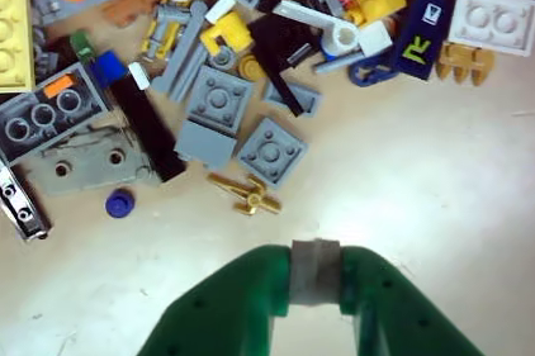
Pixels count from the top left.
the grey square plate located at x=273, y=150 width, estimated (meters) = 0.017
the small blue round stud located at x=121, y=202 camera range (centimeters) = 13.6
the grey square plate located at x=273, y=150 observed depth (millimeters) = 140
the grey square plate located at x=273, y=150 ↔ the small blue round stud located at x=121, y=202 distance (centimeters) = 5.0
